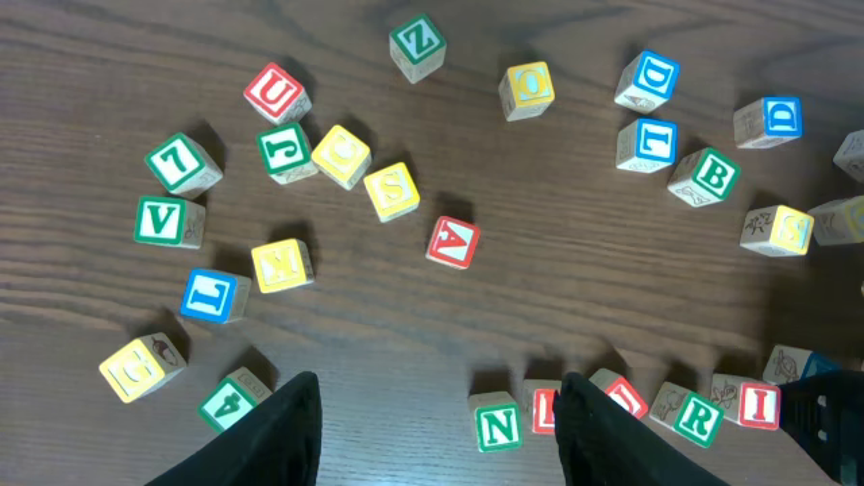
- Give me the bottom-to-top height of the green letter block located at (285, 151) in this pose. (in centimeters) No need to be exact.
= 3
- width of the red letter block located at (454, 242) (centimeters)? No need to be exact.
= 3
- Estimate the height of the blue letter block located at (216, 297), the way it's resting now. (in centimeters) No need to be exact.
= 3
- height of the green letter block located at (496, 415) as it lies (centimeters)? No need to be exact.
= 3
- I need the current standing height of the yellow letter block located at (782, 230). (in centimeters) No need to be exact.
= 3
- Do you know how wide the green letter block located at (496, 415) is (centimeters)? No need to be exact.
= 3
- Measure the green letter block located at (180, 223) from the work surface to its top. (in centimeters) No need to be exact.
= 3
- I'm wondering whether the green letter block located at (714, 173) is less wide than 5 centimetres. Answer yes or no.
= yes
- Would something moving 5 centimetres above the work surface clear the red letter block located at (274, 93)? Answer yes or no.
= yes
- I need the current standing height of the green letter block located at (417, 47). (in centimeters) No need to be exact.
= 3
